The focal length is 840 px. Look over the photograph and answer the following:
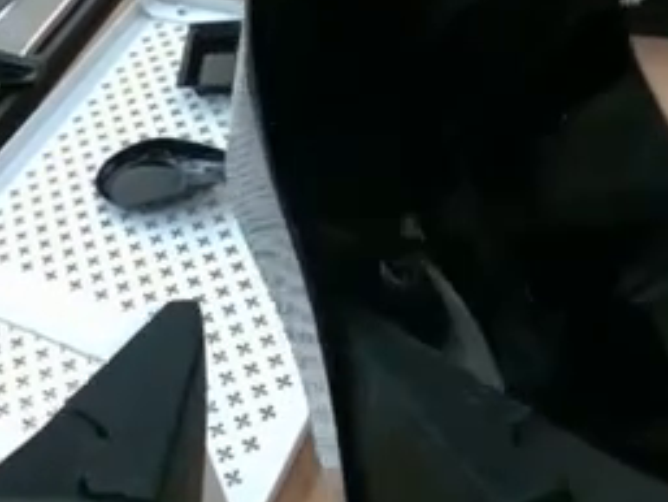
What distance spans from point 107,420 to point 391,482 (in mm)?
30

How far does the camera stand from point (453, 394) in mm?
84

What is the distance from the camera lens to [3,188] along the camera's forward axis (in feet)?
1.506

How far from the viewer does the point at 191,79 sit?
0.488 meters

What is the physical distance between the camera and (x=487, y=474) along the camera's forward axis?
0.069m

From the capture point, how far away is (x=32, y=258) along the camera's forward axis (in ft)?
1.388

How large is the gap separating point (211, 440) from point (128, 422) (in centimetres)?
29.4

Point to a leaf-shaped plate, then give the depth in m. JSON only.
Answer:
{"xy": [159, 175], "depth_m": 0.441}

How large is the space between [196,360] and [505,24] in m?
0.086

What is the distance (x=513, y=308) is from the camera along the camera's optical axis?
0.156 m

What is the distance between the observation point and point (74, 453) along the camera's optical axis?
0.066 meters

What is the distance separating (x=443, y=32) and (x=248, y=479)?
0.797 ft

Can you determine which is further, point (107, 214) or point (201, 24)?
point (201, 24)

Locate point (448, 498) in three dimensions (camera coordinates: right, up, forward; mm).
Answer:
(9, -20, 73)

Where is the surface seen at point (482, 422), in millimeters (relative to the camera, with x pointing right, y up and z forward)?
(12, -15, 78)

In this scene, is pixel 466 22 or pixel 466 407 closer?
pixel 466 407

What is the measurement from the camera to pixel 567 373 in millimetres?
155

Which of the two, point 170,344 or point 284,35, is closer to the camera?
point 170,344
